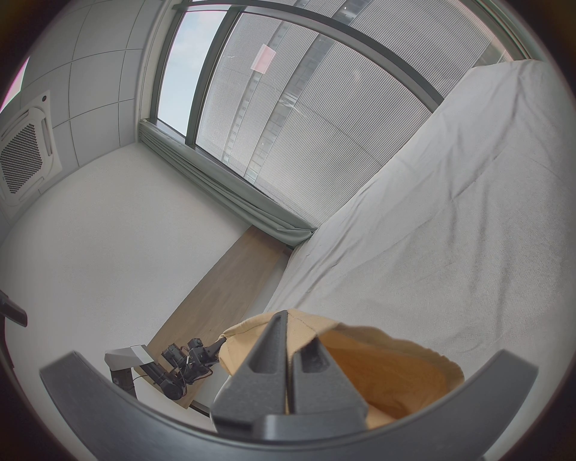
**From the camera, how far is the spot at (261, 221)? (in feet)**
4 ft

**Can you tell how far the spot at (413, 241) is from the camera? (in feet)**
1 ft

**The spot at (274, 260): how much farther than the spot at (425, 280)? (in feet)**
4 ft

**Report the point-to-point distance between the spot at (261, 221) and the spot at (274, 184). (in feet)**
1 ft

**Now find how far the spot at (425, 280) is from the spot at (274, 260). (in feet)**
4 ft

